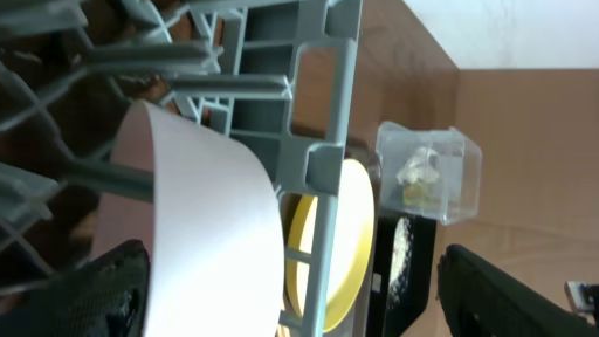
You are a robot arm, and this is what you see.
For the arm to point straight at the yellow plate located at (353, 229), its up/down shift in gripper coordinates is 10.3 inches down.
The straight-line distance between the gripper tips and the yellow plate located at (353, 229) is 16.2 inches.
